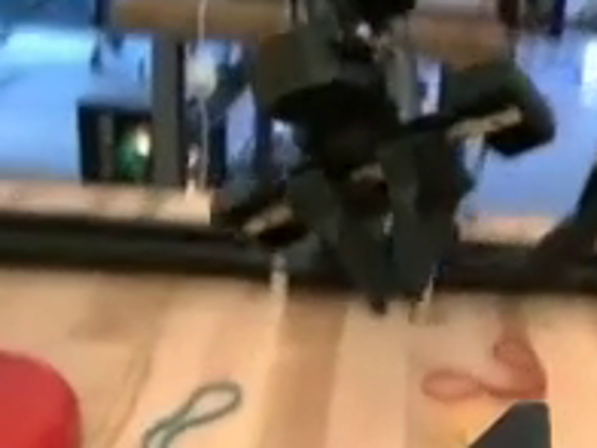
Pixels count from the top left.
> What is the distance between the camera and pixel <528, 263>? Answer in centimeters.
76 centimeters or so.
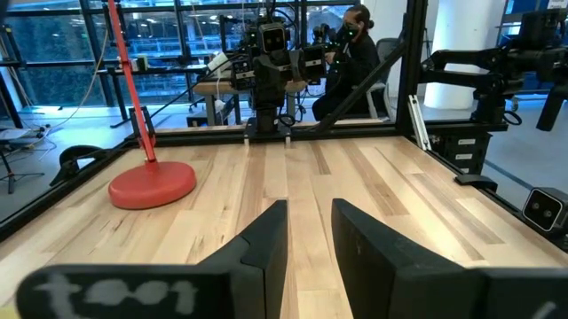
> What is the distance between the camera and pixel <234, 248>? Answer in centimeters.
7 centimeters or so.
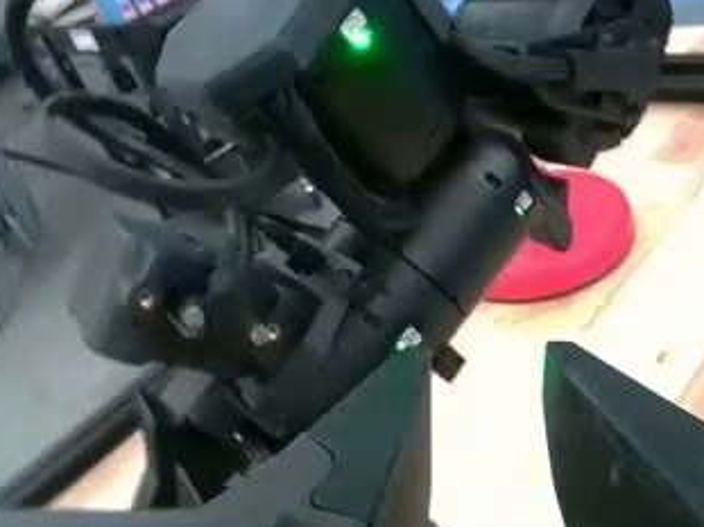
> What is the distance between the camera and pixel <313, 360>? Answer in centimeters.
21 centimeters or so.
